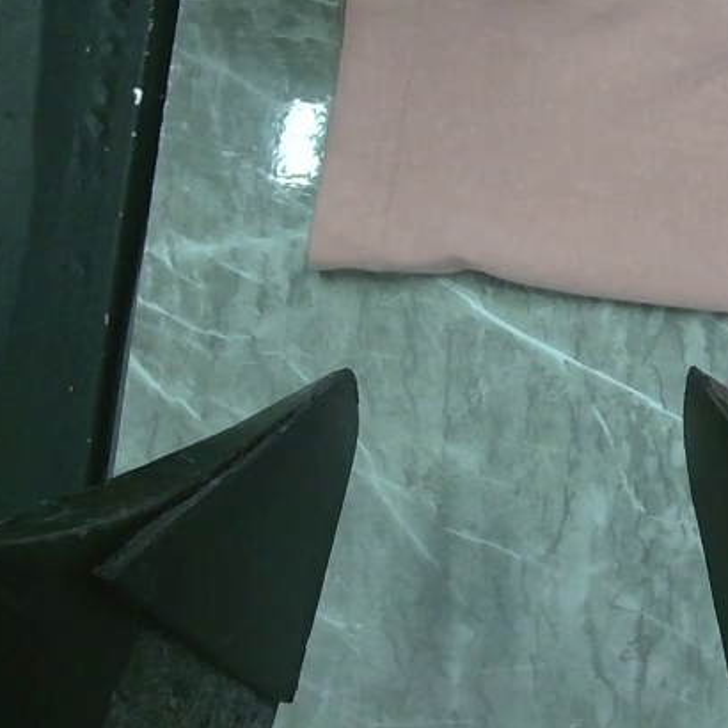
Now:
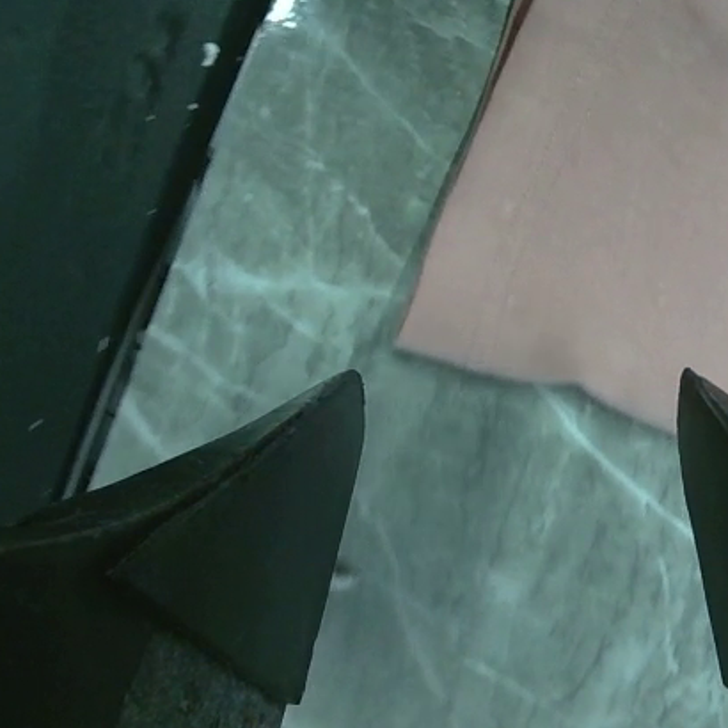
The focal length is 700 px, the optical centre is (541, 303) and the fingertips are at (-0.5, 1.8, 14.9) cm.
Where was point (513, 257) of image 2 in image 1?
[386, 182]
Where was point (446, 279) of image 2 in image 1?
[339, 210]
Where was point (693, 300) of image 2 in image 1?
[544, 183]
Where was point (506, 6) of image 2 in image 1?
[336, 7]
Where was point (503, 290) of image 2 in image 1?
[385, 208]
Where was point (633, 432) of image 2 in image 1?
[532, 301]
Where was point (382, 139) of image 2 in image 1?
[272, 123]
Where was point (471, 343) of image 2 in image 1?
[370, 251]
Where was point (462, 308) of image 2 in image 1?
[357, 228]
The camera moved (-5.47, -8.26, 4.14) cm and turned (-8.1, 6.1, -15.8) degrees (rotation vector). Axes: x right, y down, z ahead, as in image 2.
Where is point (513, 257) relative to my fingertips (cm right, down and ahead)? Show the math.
Same point in image 1: (386, 182)
Lens distortion: small
Without the rotation = (386, 182) rotated by (8.1, -6.1, 15.8) degrees = (355, 21)
Disparity in y = 21 - 257 = -236 px
Pixels from centre = 21 - 303 = -282 px
Depth = (focal length · move down - pixels from centre · move ahead) / disparity = (700 · (-8.26) - (-282) · 4.14) / (-236) = (-5782 - (-1167.48)) / (-236) = -4614.52 / (-236) = 19.6 cm
Right of the camera = (x - centre x) · depth / focal length = (513 - 541) · 19.6 / 700 = -0.8 cm
Down from the camera = (y - centre y) · depth / focal length = (257 - 303) · 19.6 / 700 = -1.3 cm
Offset = (right, down, depth) - fingertips = (-0.8, -1.3, 19.6) - (-0.5, 1.8, 14.9) = (-0.3, -3.1, 4.7) cm
Between the fingers? no
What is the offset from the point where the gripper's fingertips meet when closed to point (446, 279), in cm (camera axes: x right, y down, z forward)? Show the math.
Same point in image 1: (339, 210)
Lens distortion: small
Without the rotation = (339, 210) rotated by (8.1, -6.1, 15.8) degrees = (297, 36)
Disparity in y = 36 - 279 = -243 px
Pixels from centre = 36 - 303 = -267 px
Depth = (focal length · move down - pixels from centre · move ahead) / disparity = (700 · (-8.26) - (-267) · 4.14) / (-243) = (-5782 - (-1105.38)) / (-243) = -4676.62 / (-243) = 19.2 cm
Right of the camera = (x - centre x) · depth / focal length = (446 - 541) · 19.2 / 700 = -2.6 cm
Down from the camera = (y - centre y) · depth / focal length = (279 - 303) · 19.2 / 700 = -0.7 cm
Offset = (right, down, depth) - fingertips = (-2.6, -0.7, 19.2) - (-0.5, 1.8, 14.9) = (-2.1, -2.5, 4.3) cm
Between the fingers? no
